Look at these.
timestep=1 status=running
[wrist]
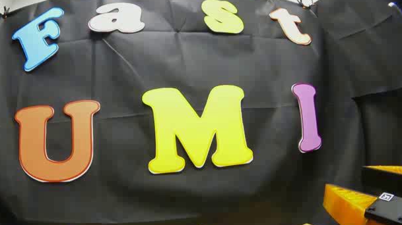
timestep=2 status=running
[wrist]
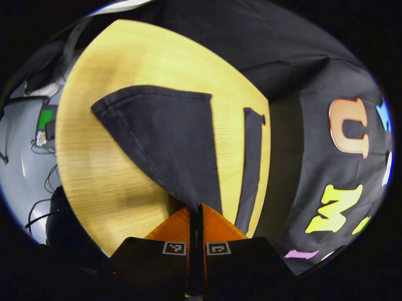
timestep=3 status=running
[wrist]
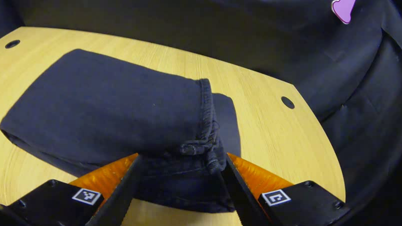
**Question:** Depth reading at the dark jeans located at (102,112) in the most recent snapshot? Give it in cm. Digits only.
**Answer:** 18.0

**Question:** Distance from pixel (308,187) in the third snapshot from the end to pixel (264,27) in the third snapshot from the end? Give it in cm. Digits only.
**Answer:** 78.5

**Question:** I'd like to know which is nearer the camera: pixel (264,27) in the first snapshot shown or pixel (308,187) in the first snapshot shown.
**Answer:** pixel (308,187) in the first snapshot shown

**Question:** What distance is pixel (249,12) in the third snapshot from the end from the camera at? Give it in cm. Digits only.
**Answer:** 90.1

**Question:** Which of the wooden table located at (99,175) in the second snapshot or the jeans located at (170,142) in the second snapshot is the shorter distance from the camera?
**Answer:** wooden table

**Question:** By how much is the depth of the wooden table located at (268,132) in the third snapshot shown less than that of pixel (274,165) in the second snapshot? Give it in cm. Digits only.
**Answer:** 29.7

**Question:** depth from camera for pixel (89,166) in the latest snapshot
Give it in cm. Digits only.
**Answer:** 13.8

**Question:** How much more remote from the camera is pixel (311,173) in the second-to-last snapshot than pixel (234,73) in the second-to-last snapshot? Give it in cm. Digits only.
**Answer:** 14.0

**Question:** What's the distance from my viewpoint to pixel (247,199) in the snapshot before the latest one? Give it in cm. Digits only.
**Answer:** 38.4

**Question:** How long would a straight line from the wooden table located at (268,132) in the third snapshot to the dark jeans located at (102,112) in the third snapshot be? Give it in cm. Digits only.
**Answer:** 30.0

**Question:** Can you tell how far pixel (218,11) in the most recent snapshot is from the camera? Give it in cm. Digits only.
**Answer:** 29.9

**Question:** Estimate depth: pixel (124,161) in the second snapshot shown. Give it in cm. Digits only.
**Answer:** 11.9

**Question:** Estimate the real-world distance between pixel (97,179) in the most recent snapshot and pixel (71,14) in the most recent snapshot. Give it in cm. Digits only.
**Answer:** 47.6

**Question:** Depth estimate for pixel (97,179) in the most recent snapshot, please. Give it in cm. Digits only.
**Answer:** 9.2

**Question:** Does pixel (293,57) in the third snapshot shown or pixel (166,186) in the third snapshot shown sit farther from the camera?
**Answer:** pixel (293,57) in the third snapshot shown

